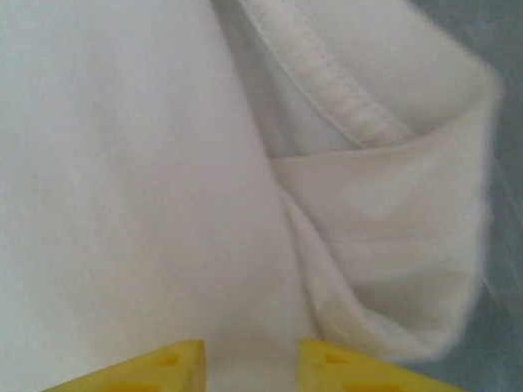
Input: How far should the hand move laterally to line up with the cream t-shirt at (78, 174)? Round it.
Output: 5 centimetres left
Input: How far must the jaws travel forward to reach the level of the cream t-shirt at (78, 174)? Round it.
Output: roughly 4 centimetres
